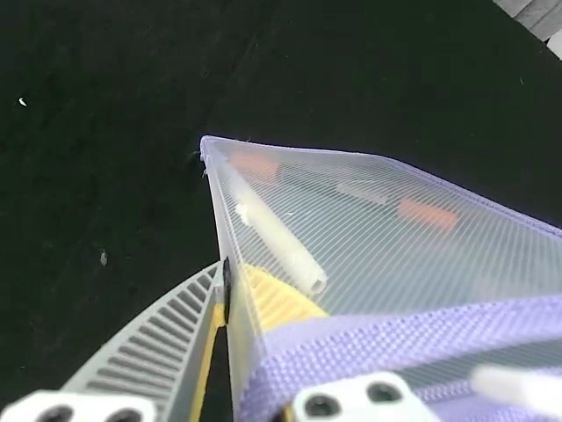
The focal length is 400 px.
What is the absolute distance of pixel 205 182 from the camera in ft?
0.86

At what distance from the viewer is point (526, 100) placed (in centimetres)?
31.5

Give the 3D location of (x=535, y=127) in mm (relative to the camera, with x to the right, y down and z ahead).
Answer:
(205, -67, 321)

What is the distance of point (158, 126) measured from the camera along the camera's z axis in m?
0.25

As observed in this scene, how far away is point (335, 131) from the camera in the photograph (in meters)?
0.28

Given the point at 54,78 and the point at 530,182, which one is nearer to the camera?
the point at 54,78

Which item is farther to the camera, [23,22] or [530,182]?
[530,182]

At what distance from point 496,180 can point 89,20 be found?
312 millimetres

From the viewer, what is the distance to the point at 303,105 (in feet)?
0.90

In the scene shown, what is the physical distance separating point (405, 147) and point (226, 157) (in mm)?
134

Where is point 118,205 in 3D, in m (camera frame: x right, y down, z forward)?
(-0.102, -0.003, 0.249)

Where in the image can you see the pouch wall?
[378, 229]

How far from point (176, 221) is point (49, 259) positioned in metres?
0.08

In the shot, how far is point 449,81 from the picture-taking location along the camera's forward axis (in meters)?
0.30

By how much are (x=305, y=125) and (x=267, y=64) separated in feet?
0.15

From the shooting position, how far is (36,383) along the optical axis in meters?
0.24

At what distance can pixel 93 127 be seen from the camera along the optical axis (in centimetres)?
24.4
